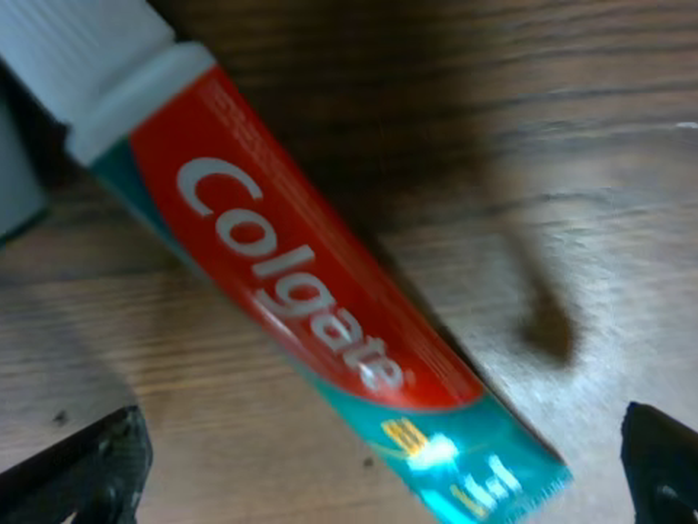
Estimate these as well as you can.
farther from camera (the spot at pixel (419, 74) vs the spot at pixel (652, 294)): The spot at pixel (652, 294)
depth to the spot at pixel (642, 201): 87 millimeters
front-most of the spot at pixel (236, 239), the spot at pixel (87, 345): The spot at pixel (236, 239)
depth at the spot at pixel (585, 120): 80 millimeters
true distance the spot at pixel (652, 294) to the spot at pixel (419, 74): 68 millimeters
